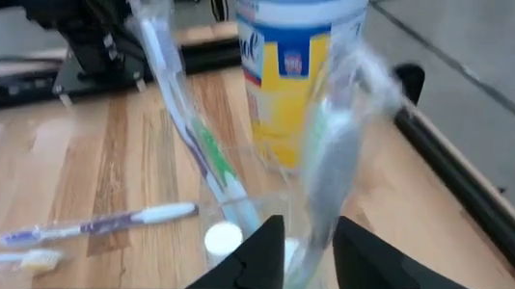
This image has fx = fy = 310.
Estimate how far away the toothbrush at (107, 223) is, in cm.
29.4
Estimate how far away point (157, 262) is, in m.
0.282
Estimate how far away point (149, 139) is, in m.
0.396
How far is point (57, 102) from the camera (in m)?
0.460
